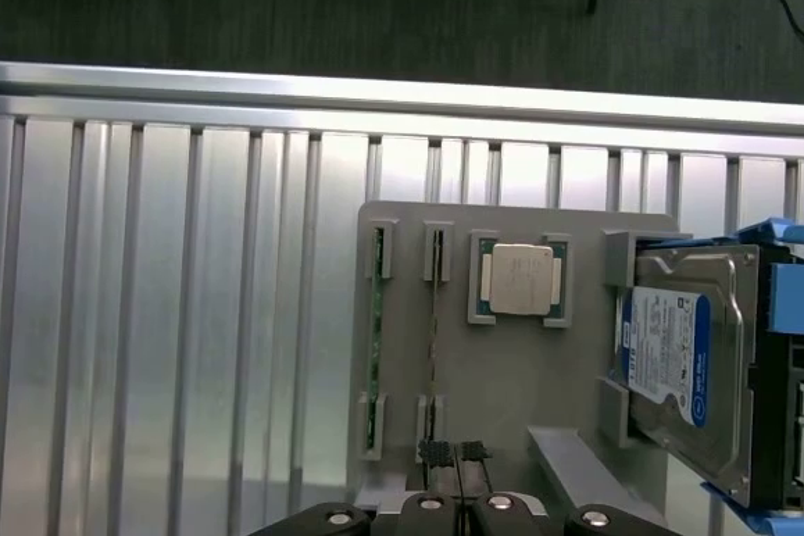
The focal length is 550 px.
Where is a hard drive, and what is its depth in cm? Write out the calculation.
Location: (715, 396)
Opposite edges: (713, 245), (713, 486)
Apparent span = 486 - 245 = 241 px
Physical span ≈ 10.2 cm
Depth = focal length * physical span / apparent span = 550 * 10.2 / 241 = 23.3 cm
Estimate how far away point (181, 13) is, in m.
1.19
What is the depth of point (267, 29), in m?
1.20
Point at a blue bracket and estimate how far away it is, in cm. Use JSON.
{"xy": [786, 528], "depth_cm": 19.5}
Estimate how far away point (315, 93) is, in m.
0.36
